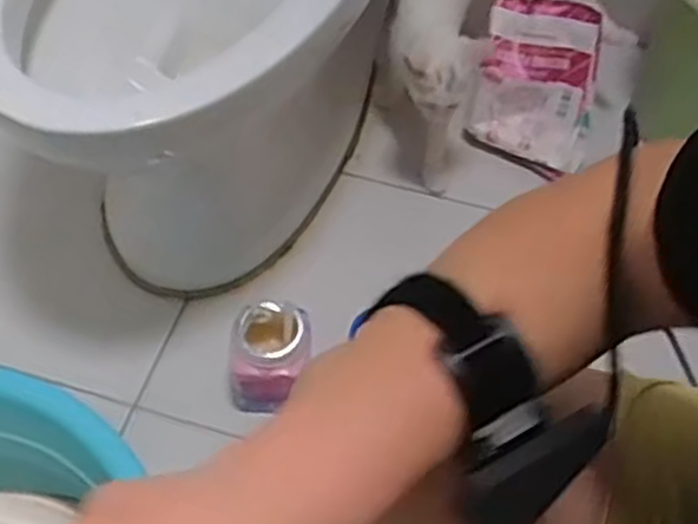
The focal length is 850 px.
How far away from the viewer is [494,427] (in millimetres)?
349

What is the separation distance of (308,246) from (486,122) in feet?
0.902

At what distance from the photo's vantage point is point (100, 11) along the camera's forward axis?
0.912 m

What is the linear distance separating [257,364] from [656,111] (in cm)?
53.1

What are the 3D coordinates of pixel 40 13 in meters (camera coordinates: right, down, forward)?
(-0.327, -0.263, 0.899)

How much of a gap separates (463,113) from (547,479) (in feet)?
2.545

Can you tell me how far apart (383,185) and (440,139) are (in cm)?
9.8

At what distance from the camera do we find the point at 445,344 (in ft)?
1.121

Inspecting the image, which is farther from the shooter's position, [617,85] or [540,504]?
[617,85]

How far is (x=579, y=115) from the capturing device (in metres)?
1.052

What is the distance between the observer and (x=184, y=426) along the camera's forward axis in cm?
89.6

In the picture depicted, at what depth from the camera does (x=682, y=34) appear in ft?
2.867

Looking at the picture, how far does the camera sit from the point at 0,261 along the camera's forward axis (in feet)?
3.694

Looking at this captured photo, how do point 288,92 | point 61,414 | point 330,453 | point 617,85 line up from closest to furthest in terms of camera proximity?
point 330,453
point 61,414
point 288,92
point 617,85

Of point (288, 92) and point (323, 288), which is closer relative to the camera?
point (288, 92)

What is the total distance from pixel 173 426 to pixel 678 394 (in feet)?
1.790

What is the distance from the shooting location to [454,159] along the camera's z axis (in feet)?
3.605

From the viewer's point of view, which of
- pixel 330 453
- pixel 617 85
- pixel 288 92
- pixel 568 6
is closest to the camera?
pixel 330 453

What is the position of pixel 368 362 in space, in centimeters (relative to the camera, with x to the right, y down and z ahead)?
(0.8, 4.0, 33.7)

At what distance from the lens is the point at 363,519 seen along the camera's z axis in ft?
1.065

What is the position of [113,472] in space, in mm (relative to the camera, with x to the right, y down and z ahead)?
(-201, 180, 723)

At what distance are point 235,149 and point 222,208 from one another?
16.0 cm

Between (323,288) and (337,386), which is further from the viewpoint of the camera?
(323,288)
